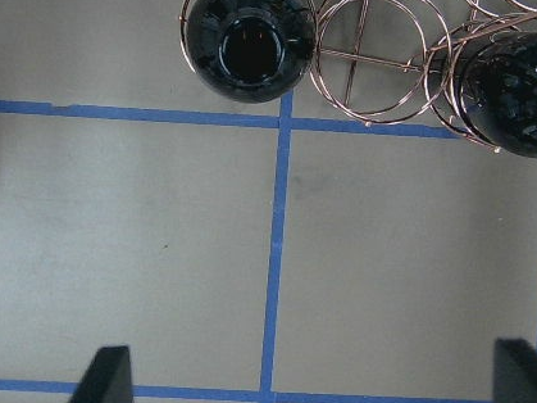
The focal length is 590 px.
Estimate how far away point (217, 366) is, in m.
0.505
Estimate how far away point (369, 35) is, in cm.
47.6
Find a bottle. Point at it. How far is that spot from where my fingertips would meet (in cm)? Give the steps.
Where the fingertips would meet: pixel (309, 355), depth ≈ 16.0 cm
Bottle: pixel (251, 23), depth ≈ 21.9 cm
Ahead = object depth - fingertip depth = 21.9 - 16.0 = 5.9 cm
Right of the fingertips ≈ -1.7 cm
Down from the fingertips ≈ -10.0 cm
Straight-line distance = sqrt(ahead^2 + right^2 + down^2) = sqrt(5.9^2 + (-1.7)^2 + (-10.0)^2) = 11.7 cm
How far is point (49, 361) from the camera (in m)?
0.501
